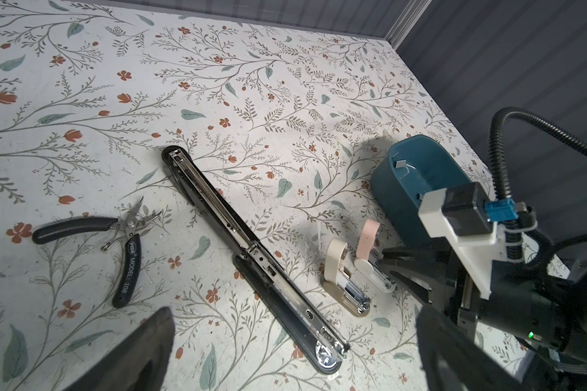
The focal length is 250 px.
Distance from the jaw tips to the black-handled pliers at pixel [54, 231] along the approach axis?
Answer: ~0.116 m
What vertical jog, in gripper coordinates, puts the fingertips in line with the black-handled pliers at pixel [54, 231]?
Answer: 0.048 m down
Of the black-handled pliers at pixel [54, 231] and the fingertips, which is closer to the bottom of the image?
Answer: The fingertips
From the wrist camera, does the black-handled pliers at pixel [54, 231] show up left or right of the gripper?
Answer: Left
